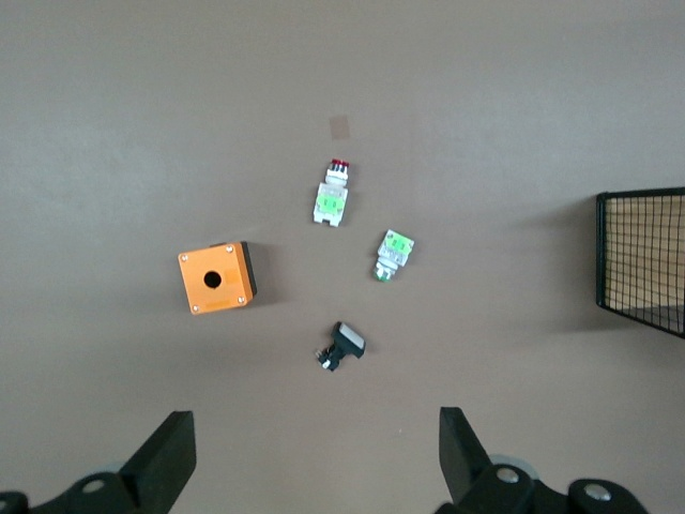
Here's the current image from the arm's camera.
Depth reading at the spot at (243,117)?
about 0.542 meters

What's the z-distance of the orange box at (215,280) from the camera?
about 0.519 meters

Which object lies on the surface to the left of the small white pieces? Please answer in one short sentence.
An orange box with a round black centre lies to the left of the white pieces.

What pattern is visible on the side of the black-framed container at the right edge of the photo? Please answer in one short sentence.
It has a grid pattern of thin dark wires.

camera to the spot at (628,21) distance pls
about 0.526 meters

camera to the spot at (112,342) distance pls
about 0.583 meters

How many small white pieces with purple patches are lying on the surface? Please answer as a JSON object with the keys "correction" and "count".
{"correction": "The patches on the white pieces are green, not purple.", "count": 2}

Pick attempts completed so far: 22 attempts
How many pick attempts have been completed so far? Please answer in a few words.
22 attempts

